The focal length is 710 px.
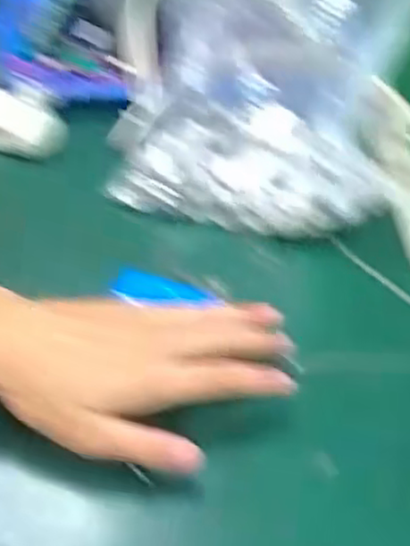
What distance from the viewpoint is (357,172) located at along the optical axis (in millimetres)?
563

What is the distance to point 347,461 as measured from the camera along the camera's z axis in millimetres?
422

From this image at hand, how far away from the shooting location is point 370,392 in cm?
45.6

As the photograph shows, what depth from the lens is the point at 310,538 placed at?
0.394m

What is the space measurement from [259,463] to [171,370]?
7.9 cm

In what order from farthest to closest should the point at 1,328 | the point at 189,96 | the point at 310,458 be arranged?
the point at 189,96 → the point at 310,458 → the point at 1,328

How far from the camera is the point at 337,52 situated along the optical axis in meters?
0.551

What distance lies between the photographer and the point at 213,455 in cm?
41.9

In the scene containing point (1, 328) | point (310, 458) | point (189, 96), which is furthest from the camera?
point (189, 96)

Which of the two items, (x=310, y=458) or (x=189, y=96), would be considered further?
(x=189, y=96)

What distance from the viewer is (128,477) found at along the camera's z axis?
411 mm

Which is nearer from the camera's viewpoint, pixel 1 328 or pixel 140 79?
pixel 1 328

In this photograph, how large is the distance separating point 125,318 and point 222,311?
0.210 feet

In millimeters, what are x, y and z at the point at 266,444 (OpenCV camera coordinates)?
(38, 105, 429)

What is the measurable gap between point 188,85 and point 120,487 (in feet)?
1.036

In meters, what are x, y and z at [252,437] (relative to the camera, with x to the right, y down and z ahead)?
(0.029, 0.101, 0.432)

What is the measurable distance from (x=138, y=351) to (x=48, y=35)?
36.2 centimetres

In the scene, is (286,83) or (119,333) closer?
(119,333)

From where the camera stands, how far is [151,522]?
39.5 centimetres

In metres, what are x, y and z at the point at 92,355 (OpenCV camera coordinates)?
(-0.059, 0.045, 0.389)

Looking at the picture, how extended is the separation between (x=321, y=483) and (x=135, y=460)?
111 millimetres

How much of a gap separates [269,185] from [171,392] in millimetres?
210

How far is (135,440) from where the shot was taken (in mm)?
390
